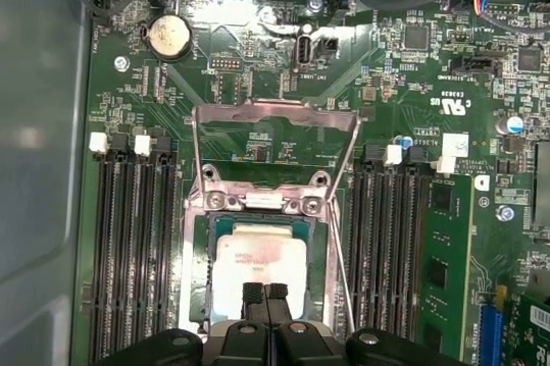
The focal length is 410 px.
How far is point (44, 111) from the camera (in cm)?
16.7
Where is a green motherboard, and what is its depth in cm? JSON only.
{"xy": [454, 99], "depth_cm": 20.1}
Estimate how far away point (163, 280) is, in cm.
19.7
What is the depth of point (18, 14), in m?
0.143
